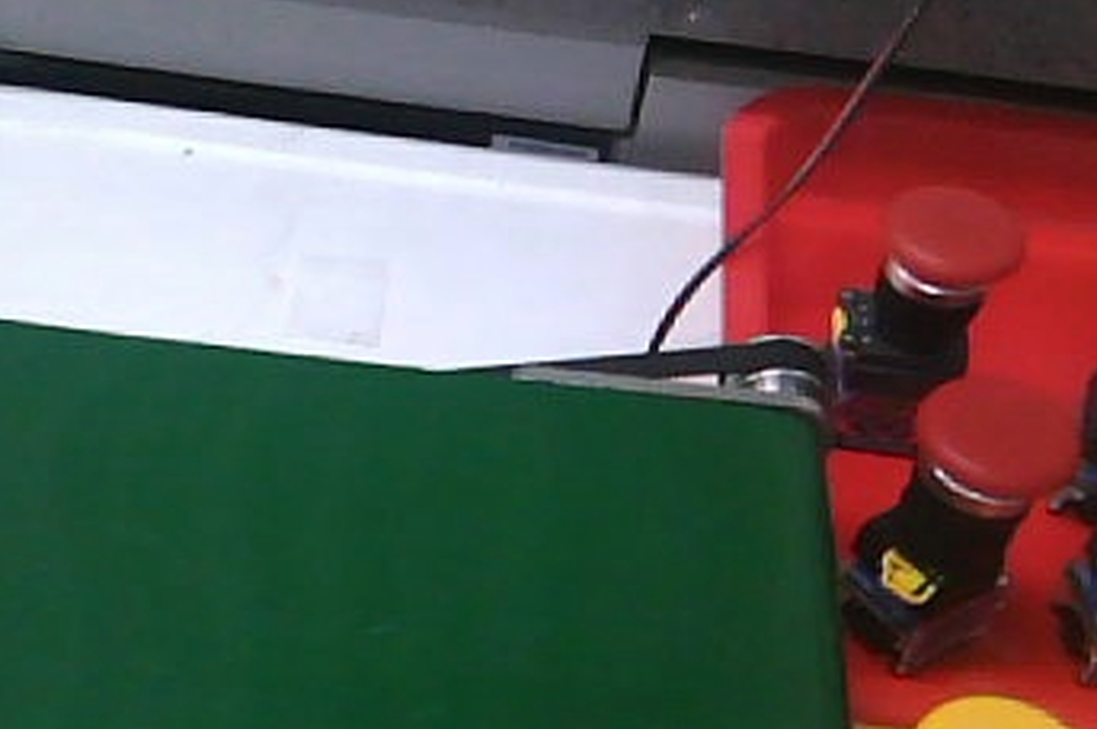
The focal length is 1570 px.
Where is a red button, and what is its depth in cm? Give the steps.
Position in the image: (954, 241)
Endpoints: (890, 238), (1021, 238)
Apparent size = 1021 - 890 = 131 px
Real size ≈ 3.4 cm
Depth = focal length * real size / apparent size = 1570 * 3.4 / 131 = 40.7 cm
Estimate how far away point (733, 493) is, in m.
0.369
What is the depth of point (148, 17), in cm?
55.2
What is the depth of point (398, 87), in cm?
56.2
